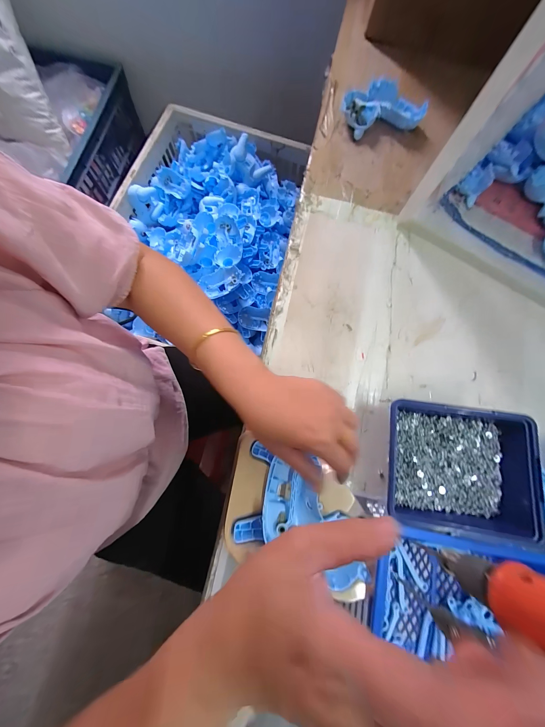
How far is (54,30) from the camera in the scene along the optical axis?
828mm

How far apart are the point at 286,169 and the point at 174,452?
1036mm

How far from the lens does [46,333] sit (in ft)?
0.558

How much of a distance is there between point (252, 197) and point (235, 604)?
95.7cm

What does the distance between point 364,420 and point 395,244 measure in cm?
31.1

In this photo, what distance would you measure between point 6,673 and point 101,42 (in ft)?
6.632

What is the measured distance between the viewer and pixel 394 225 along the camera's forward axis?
1.447 ft

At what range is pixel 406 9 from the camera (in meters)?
0.483

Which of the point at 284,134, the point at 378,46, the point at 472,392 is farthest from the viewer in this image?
the point at 284,134

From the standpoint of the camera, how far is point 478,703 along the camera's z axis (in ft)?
0.243

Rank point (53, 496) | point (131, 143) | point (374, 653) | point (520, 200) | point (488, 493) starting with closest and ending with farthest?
point (374, 653) < point (53, 496) < point (488, 493) < point (520, 200) < point (131, 143)

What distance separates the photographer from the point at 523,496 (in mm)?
292

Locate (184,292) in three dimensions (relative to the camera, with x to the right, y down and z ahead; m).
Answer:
(-0.101, -0.081, 0.279)

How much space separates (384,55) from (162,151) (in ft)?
2.485

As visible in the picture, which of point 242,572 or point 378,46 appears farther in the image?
point 378,46

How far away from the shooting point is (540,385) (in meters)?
0.377

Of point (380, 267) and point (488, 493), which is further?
point (380, 267)

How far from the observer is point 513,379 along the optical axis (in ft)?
1.251

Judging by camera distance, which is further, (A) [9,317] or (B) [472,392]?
(B) [472,392]

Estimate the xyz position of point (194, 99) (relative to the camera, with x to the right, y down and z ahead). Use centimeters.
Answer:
(-25.9, -87.4, 81.2)

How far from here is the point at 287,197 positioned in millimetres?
837

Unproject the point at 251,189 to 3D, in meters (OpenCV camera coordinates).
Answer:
(-0.069, -0.581, 0.815)

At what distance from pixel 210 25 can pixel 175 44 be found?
0.587 ft
